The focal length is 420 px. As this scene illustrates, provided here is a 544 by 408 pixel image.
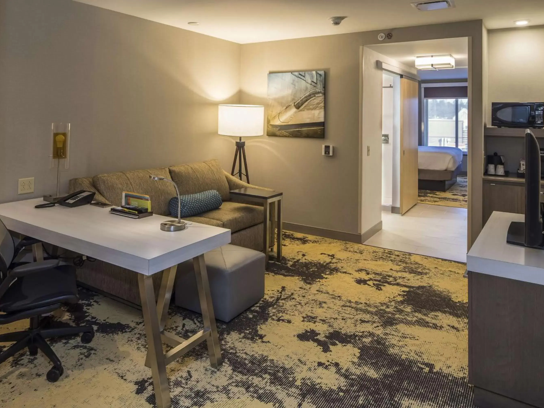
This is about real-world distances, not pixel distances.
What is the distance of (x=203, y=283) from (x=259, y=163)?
10.6 ft

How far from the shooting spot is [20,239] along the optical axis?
3.15m

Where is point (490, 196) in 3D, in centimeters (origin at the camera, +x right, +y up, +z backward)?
(213, 7, -406)

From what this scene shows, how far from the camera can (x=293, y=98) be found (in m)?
4.97

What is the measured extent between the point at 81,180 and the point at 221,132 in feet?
5.54

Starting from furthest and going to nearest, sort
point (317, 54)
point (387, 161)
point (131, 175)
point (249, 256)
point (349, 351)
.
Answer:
1. point (387, 161)
2. point (317, 54)
3. point (131, 175)
4. point (249, 256)
5. point (349, 351)

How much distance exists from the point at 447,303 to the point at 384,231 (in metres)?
2.18

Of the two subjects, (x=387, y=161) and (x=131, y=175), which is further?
(x=387, y=161)

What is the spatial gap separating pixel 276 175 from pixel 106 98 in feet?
7.36

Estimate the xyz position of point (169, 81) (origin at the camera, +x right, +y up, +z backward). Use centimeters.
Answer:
(-107, 128, -434)

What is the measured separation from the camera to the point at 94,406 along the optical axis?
6.58ft

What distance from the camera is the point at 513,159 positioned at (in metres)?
4.40

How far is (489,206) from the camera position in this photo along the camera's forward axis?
4084 mm

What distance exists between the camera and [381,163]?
5.80 m

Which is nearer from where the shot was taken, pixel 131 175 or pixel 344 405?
pixel 344 405

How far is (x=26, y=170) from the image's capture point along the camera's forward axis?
126 inches

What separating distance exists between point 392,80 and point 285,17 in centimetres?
286

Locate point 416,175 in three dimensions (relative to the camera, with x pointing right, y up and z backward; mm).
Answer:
(2467, 478, -7100)

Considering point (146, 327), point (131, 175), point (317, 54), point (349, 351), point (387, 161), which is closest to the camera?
point (146, 327)

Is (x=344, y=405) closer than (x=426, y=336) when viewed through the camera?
Yes

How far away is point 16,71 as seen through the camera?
306 centimetres

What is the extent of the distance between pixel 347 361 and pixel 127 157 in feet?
9.06

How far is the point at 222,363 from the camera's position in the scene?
238 cm
